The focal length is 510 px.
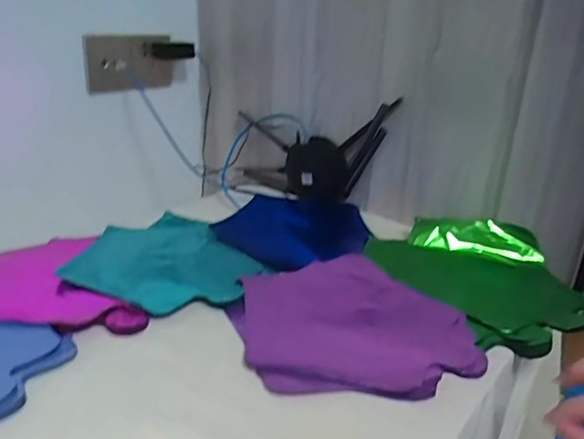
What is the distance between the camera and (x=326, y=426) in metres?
0.424

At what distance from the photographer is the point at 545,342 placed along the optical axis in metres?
0.514

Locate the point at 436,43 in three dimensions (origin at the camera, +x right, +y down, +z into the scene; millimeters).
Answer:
(193, -235, 677)

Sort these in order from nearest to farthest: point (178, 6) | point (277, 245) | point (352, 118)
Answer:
point (277, 245), point (352, 118), point (178, 6)

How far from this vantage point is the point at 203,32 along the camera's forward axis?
0.946 m

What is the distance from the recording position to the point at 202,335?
1.757ft

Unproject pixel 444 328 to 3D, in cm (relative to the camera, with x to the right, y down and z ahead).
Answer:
(16.5, 11.8, 54.8)

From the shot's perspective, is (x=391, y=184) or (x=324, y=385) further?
(x=391, y=184)

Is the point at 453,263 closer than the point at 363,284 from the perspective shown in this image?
No

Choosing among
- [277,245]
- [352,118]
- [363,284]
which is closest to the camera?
[363,284]

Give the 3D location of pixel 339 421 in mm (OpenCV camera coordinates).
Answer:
(40, 171, 428)

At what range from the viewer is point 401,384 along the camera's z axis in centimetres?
47.2

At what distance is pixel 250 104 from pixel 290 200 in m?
0.201

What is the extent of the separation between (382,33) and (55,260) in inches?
21.60

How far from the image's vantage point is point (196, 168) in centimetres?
87.9

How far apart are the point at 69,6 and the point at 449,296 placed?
0.891m

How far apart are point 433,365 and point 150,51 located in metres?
0.725

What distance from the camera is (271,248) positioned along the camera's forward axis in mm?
699

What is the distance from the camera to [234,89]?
964mm

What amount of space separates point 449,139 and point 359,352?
0.564 meters

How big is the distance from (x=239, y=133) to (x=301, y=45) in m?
0.225

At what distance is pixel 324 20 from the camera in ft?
2.590

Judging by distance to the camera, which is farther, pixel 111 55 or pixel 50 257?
pixel 111 55
